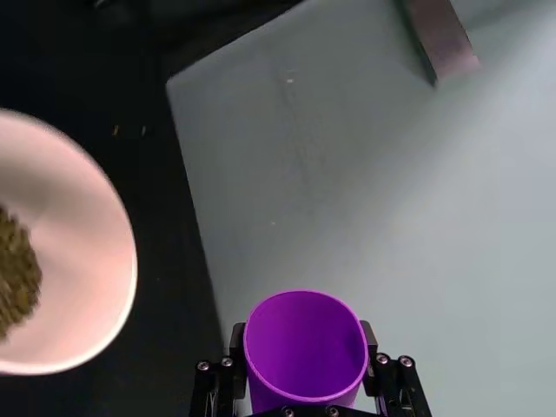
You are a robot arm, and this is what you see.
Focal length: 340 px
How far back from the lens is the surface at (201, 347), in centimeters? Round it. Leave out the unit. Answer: 42
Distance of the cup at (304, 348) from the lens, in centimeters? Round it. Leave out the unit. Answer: 17
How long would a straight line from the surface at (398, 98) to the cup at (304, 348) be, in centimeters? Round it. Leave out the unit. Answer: 72
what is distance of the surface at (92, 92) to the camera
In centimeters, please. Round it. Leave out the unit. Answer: 38
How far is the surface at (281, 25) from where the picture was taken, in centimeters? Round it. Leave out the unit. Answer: 86
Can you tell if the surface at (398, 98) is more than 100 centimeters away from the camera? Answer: Nope
